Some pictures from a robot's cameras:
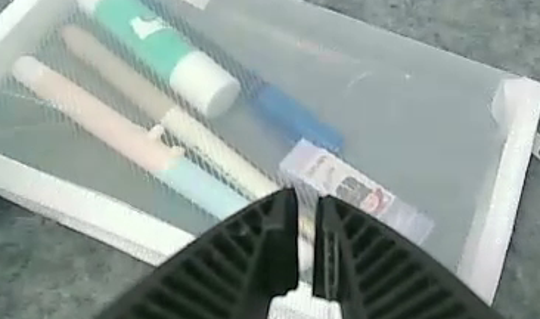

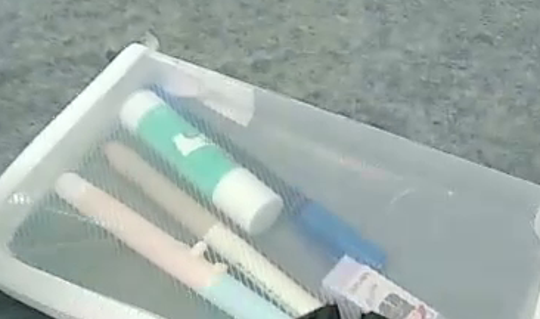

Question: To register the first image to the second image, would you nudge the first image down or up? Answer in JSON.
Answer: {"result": "down"}

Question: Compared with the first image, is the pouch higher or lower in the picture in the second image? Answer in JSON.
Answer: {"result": "lower"}

